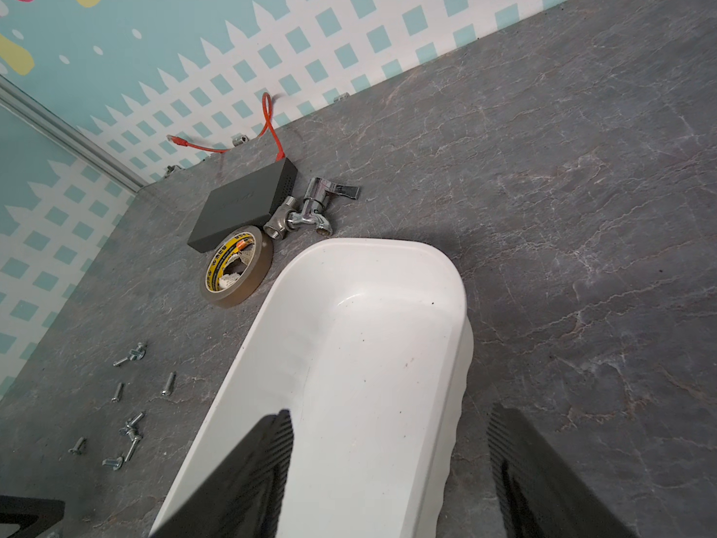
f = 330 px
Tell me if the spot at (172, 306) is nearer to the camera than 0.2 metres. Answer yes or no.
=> No.
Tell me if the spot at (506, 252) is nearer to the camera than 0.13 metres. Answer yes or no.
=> No.
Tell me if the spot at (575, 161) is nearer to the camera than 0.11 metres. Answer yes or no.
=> No.
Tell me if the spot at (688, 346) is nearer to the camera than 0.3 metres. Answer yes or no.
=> Yes.
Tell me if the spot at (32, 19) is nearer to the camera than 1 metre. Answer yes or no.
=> Yes.
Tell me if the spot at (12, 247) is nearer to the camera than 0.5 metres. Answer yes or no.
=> No.
